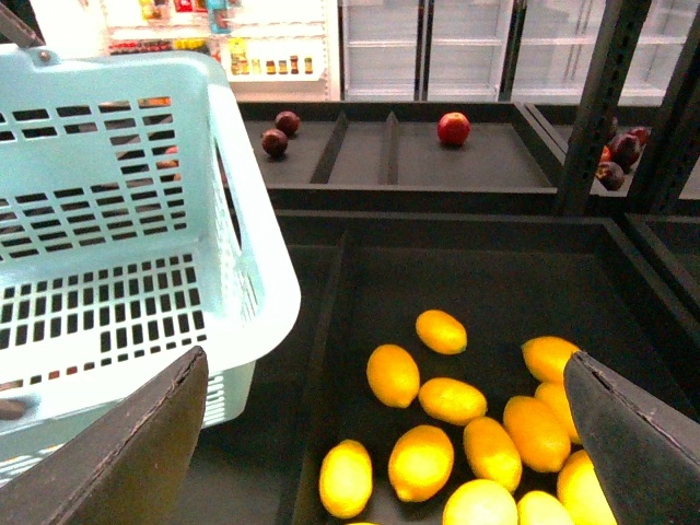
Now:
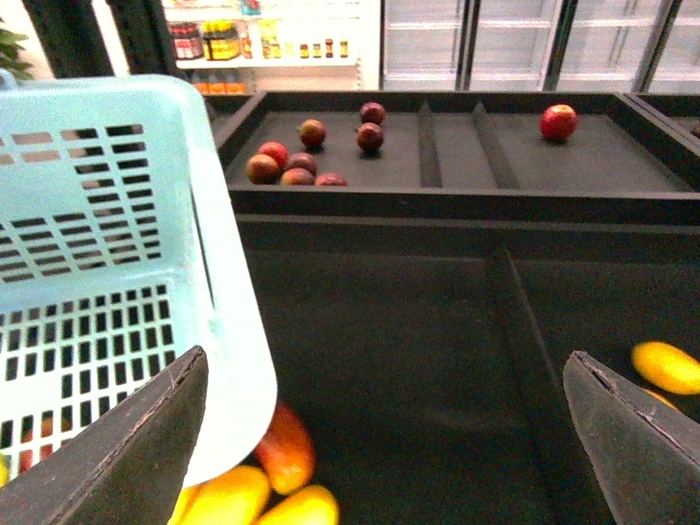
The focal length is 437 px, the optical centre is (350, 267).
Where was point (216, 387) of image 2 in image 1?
[227, 349]
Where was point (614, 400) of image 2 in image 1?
on the gripper
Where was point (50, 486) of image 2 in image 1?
on the gripper
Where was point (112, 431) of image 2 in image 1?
on the gripper
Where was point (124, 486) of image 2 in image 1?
on the gripper
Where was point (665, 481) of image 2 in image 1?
on the gripper
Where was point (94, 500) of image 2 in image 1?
on the gripper
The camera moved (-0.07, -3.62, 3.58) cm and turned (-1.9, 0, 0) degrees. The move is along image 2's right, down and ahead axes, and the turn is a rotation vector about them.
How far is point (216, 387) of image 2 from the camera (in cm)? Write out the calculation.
Same point in image 1: (227, 349)
Lens distortion: small
Without the rotation = (227, 349) rotated by (1.9, 0, 0) degrees = (228, 334)
Disparity in y = 334 - 387 = -53 px
Pixels from centre = 334 - 267 = 67 px
Depth = (focal length · move down - pixels from centre · move ahead) / disparity = (437 · (-3.62) - 67 · 3.58) / (-53) = (-1581.94 - 239.86) / (-53) = -1821.8 / (-53) = 34.4 cm
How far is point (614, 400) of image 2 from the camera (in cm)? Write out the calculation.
Same point in image 1: it moves with the camera, so can't triangulate
Depth ≈ 8.4 cm
